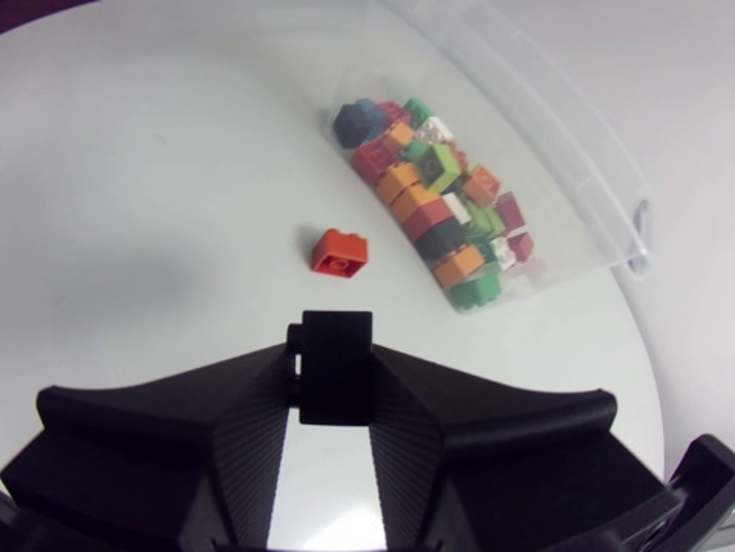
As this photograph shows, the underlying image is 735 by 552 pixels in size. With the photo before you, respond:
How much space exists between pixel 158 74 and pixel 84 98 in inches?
3.24

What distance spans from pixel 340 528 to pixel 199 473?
0.211 metres

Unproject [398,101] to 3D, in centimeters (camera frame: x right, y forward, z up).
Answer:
(2.6, 24.2, 13.2)

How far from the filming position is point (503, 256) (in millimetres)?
243

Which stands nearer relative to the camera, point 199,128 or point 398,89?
point 398,89

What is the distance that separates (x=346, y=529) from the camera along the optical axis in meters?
0.190

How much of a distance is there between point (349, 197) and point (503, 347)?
204mm

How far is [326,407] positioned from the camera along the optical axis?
0.092 metres

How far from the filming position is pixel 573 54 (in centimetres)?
42.2

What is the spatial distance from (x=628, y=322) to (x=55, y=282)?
0.769 meters

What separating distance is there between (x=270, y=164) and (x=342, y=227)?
83 millimetres

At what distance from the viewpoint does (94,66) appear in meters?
0.228

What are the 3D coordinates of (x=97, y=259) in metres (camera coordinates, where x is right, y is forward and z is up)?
(-0.179, 0.182, 0.009)

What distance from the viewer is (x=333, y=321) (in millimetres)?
92

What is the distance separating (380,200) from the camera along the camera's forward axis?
0.318 meters

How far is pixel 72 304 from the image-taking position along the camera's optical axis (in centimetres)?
16.4

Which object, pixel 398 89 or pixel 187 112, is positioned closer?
pixel 398 89

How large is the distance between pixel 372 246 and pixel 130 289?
0.192 metres

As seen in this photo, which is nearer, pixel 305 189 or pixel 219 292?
pixel 219 292

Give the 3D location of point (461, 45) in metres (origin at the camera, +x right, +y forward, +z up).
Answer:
(0.060, 0.170, 0.136)

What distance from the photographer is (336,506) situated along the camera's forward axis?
0.194 m
